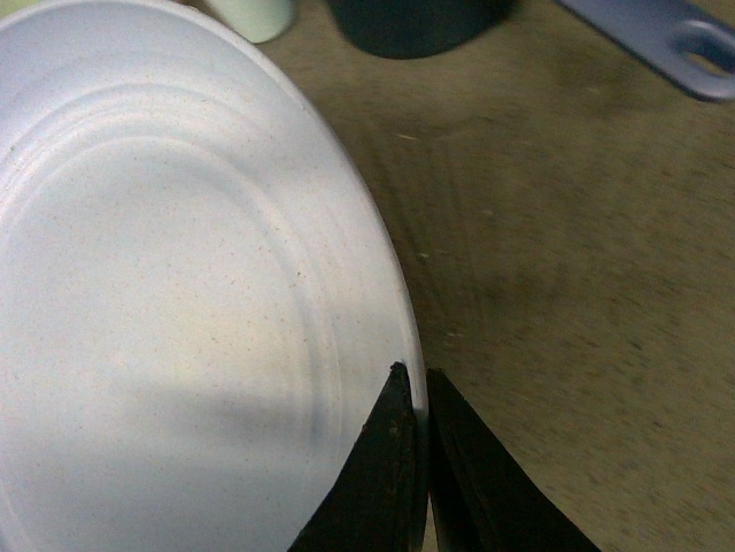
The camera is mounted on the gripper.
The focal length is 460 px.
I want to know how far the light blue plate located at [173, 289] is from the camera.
Roughly 13.3 centimeters from the viewpoint.
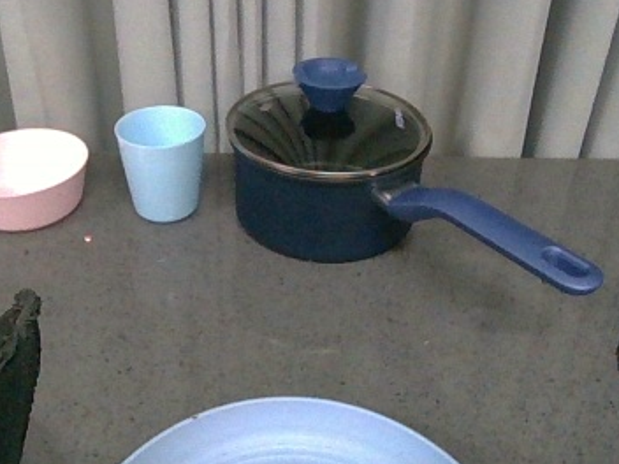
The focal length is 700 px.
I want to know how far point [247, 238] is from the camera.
Roughly 60.2 centimeters from the viewpoint.
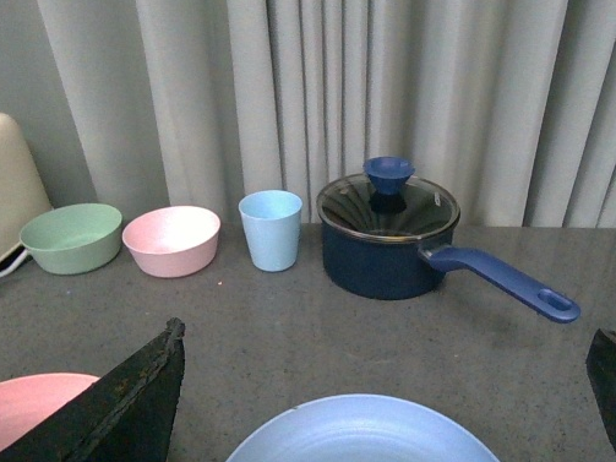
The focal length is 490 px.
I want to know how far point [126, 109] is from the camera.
Roughly 68.4 centimeters from the viewpoint.
